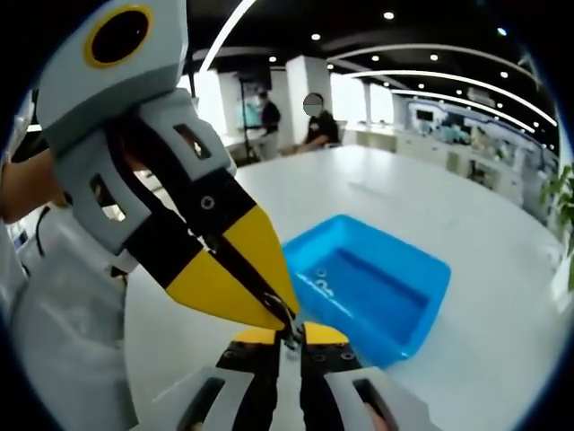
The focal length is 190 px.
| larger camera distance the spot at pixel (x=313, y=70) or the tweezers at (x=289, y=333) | The spot at pixel (x=313, y=70) |
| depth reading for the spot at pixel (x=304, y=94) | 300.9cm |
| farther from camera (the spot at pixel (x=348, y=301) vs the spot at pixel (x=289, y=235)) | The spot at pixel (x=289, y=235) |
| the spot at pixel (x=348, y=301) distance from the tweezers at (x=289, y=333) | 13.3cm |
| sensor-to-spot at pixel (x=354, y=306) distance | 19.1cm |
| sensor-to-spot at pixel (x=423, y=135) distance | 357.9cm |
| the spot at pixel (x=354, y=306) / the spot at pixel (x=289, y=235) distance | 16.7cm |
